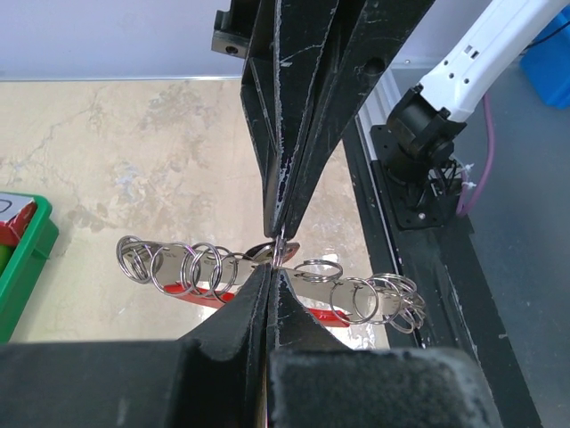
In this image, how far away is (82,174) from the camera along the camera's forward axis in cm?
51.7

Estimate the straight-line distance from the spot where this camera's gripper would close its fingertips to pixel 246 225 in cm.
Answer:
35.1

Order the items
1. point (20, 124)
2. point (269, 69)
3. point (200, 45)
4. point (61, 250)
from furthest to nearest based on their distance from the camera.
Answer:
point (200, 45) > point (20, 124) > point (61, 250) > point (269, 69)

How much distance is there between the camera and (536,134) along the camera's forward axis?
618 mm

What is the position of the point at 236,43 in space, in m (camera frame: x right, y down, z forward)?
(-0.026, -0.082, 0.162)

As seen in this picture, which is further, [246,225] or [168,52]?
[168,52]

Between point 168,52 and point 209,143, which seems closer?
point 209,143

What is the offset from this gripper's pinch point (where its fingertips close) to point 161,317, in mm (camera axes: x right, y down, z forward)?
(-150, 99, 274)

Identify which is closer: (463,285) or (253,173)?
(463,285)

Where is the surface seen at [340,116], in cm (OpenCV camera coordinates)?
(1.9, -3.8, 13.1)

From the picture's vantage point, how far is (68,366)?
1.25 inches

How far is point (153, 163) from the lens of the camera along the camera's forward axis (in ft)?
1.760

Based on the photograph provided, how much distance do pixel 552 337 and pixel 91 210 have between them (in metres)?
0.637

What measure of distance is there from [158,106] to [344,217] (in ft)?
1.223

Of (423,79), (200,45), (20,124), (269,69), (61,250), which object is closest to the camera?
(269,69)

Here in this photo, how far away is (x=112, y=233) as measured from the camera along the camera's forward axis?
47.3 cm

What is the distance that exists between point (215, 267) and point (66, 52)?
2.225 feet

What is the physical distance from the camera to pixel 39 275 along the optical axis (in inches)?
17.13

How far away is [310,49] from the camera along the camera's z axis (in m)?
0.117

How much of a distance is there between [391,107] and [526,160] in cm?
24.6

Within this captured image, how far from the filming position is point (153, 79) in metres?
0.633

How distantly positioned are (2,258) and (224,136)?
1.108 ft

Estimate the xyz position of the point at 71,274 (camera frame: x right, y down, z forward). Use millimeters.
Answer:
(-281, 73, 441)

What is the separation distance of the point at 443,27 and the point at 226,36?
0.653 metres

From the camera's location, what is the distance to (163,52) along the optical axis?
25.13 inches

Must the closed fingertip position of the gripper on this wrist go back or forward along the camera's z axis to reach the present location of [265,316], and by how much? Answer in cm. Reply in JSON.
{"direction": "back", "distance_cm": 5.5}

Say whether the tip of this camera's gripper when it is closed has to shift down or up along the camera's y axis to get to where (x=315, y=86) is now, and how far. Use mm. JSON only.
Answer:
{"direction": "up", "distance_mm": 72}
